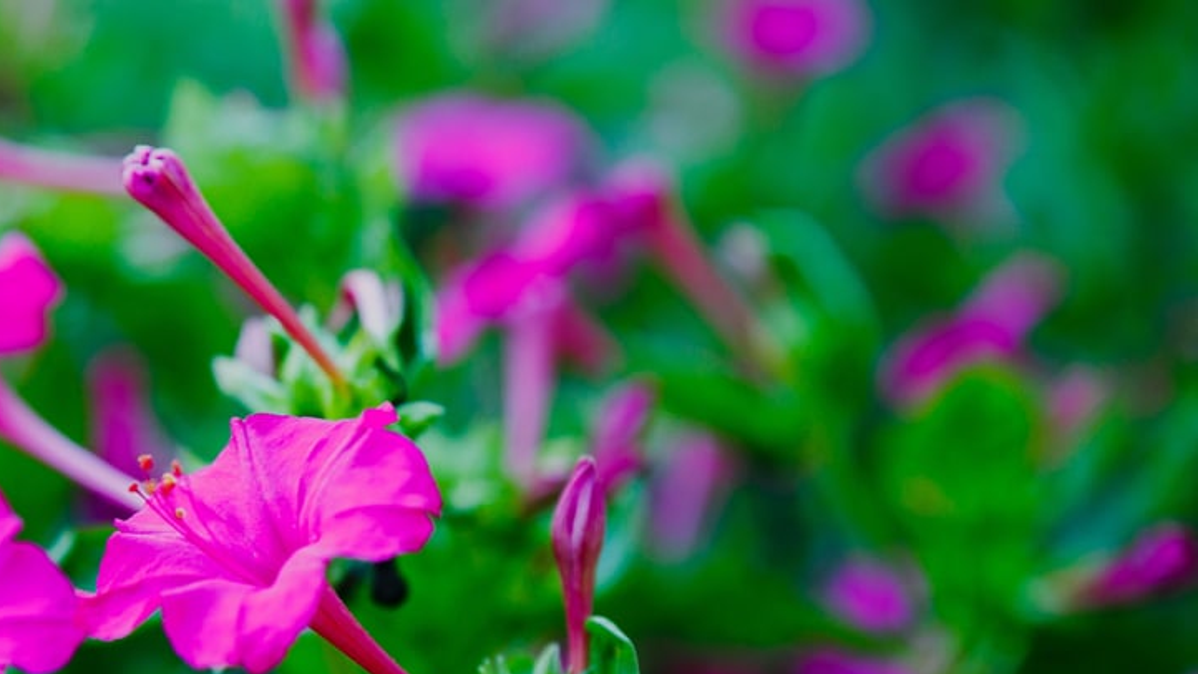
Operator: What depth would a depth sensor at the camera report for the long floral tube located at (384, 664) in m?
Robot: ~0.256 m.
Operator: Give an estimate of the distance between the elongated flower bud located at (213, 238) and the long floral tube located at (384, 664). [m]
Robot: ~0.052 m.
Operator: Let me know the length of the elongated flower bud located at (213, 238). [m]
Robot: ~0.034 m.
